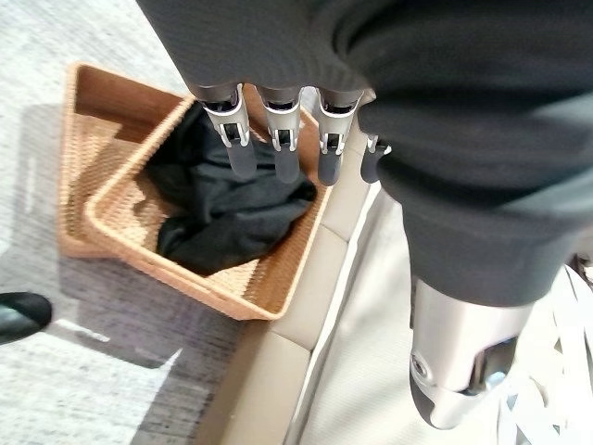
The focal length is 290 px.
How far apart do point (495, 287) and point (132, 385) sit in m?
0.535

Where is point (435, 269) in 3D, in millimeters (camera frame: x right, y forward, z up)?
(31, 68, -7)

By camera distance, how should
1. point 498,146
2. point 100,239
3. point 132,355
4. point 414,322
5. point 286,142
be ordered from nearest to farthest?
1. point 498,146
2. point 414,322
3. point 286,142
4. point 100,239
5. point 132,355

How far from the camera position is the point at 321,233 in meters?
0.549

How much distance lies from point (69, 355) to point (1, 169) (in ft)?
0.962

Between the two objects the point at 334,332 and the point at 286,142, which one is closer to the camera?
the point at 286,142

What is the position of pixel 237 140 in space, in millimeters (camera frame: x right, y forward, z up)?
(-33, 145, 49)

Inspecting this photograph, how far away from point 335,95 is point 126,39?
2.337ft

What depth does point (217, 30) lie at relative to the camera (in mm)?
69

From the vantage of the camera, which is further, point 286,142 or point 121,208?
point 121,208

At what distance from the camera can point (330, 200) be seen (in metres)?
0.588

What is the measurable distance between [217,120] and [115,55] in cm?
64.8

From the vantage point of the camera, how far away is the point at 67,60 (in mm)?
525

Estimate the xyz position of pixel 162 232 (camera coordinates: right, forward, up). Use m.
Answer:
(-0.208, 0.430, 0.010)

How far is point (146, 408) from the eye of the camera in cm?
45.0

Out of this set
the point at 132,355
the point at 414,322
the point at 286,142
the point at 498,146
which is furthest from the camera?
the point at 132,355

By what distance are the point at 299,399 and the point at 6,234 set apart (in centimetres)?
47.5

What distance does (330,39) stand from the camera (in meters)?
0.063

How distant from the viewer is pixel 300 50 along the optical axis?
2.69 inches

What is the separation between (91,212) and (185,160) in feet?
0.496

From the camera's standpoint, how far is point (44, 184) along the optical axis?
451mm

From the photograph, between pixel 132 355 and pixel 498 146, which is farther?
pixel 132 355

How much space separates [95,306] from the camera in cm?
44.7
